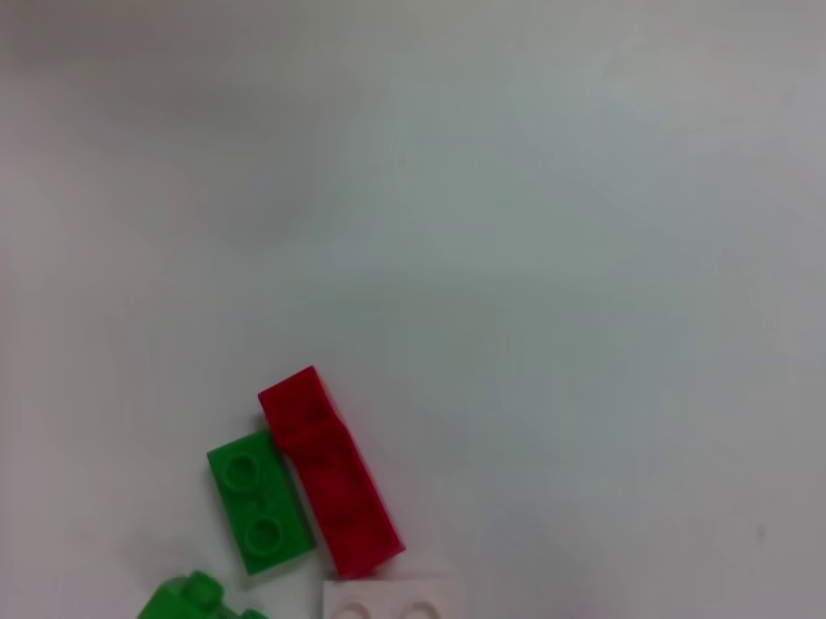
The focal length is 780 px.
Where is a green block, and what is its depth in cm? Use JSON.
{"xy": [260, 504], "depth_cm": 18.1}
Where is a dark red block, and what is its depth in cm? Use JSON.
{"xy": [329, 490], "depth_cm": 18.2}
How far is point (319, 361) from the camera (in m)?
0.196
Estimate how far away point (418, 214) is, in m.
0.200
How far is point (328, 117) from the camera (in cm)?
20.5
